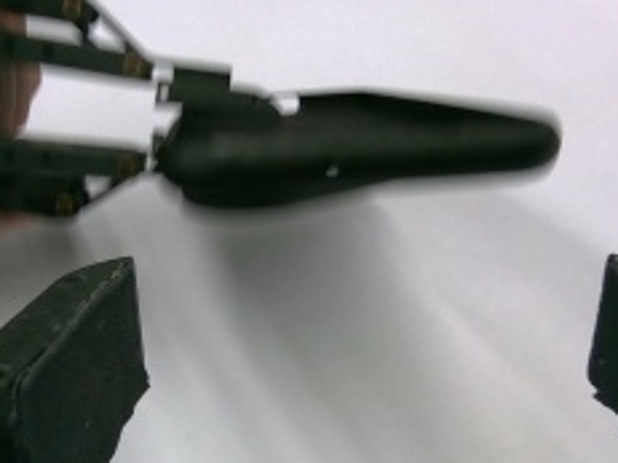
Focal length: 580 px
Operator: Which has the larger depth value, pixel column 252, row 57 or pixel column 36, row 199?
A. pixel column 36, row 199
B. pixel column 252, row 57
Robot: B. pixel column 252, row 57
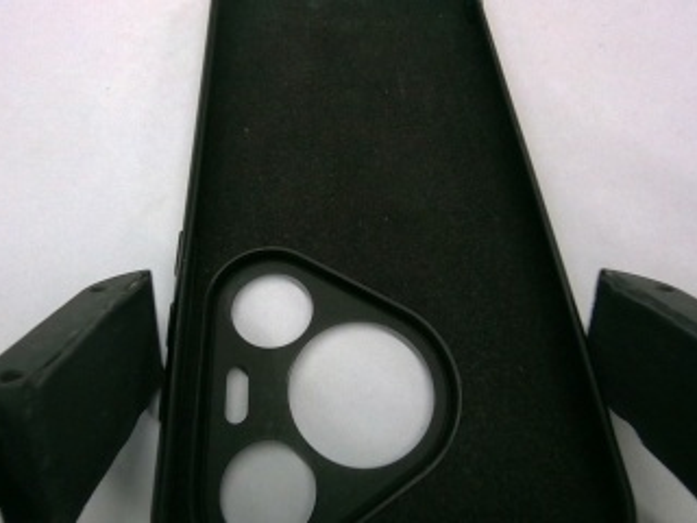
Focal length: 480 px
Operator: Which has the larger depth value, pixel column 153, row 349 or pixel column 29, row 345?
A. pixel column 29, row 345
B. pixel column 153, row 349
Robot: B. pixel column 153, row 349
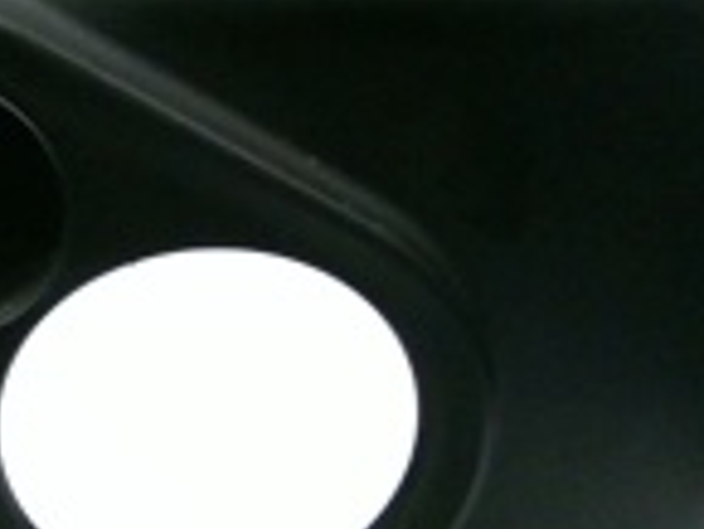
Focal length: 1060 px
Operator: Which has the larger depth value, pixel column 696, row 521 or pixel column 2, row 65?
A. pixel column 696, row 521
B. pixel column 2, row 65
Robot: A. pixel column 696, row 521
